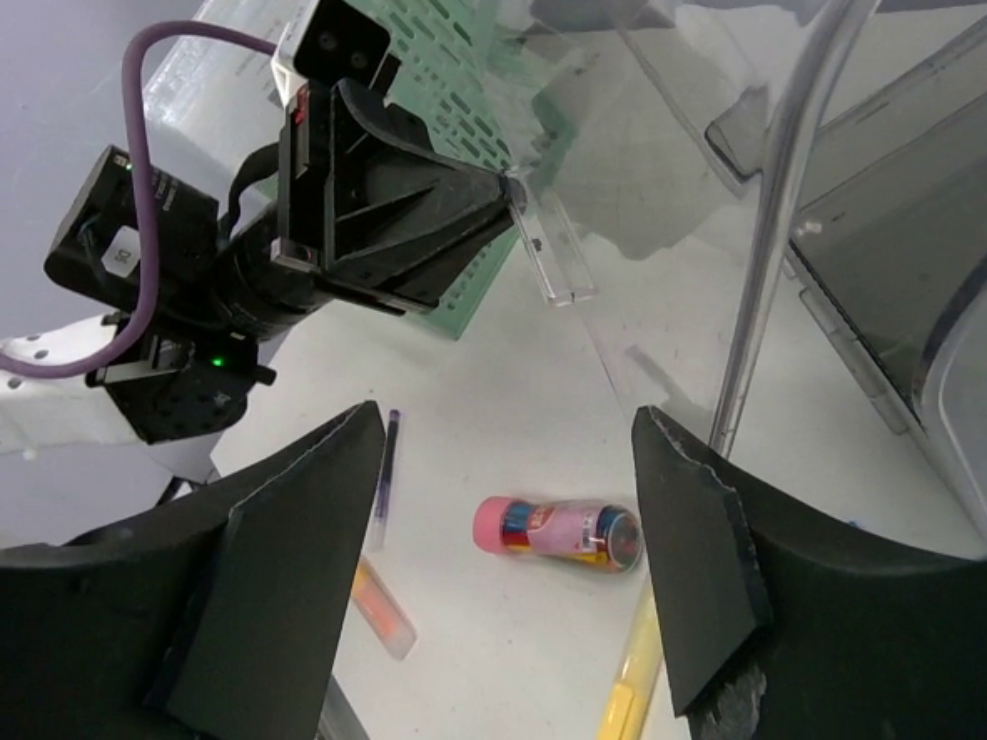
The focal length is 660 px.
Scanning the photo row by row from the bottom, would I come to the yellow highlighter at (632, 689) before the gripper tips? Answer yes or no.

Yes

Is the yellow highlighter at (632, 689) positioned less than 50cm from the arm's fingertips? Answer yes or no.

Yes

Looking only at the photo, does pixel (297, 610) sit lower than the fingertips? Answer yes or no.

Yes

